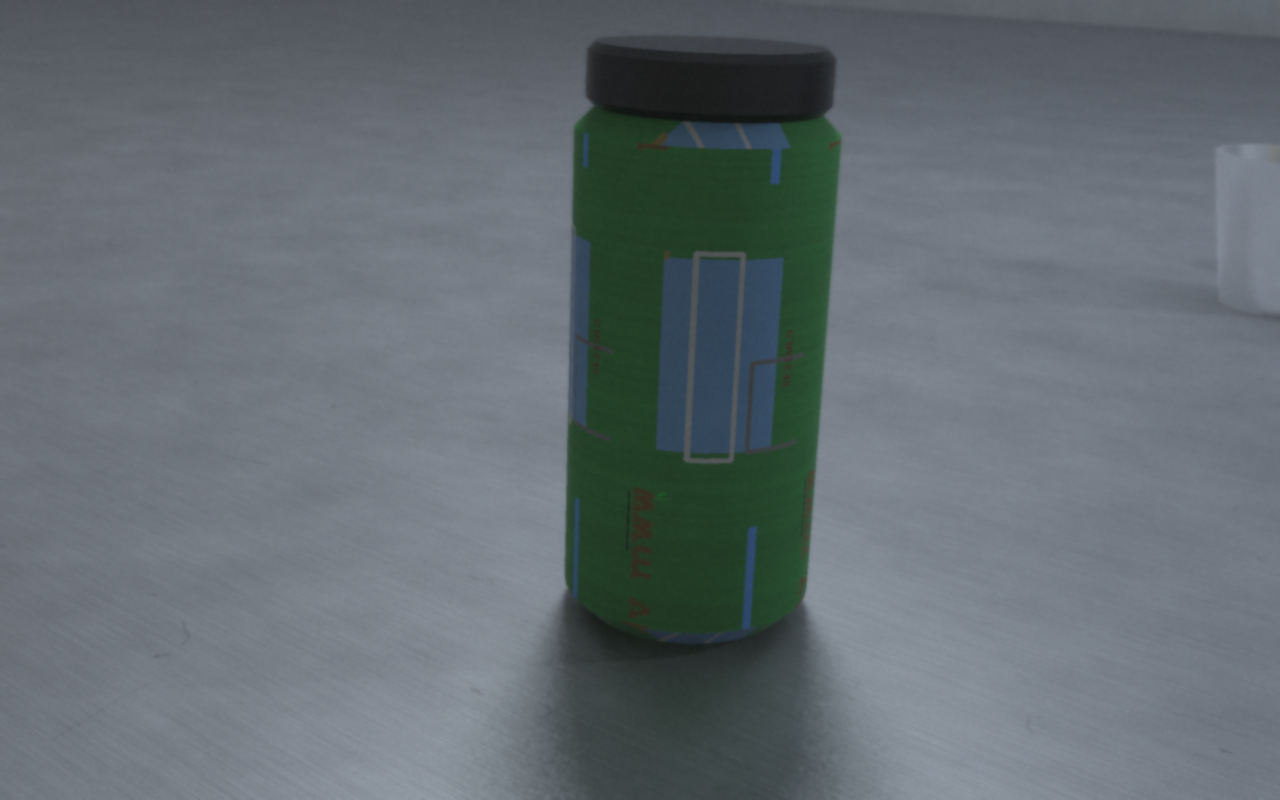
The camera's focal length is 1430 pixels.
Operator: which one is more distant the spot at pixel 554,325 or the spot at pixel 714,259
Robot: The spot at pixel 554,325.
Operator: Estimate depth: the jar at 698,330.
Robot: About 32.7 centimetres.
Operator: What is the range offset of the spot at pixel 88,502 behind the spot at pixel 782,604?
Robot: About 7.1 centimetres.
Operator: If you measured straight from the jar at 698,330 to the spot at pixel 924,59 with a ruler, what would you get?
Robot: About 200.9 centimetres.
Operator: Which is the far one, the spot at pixel 924,59 or the spot at pixel 19,118?
Robot: The spot at pixel 924,59.
Operator: From the spot at pixel 714,259, how far is the spot at pixel 932,137?
Robot: About 105.2 centimetres.
Operator: For the log: distance between the spot at pixel 88,502 and the spot at pixel 554,325?
Robot: About 25.6 centimetres.
Operator: depth from camera for the spot at pixel 932,137
Robot: About 132.1 centimetres.
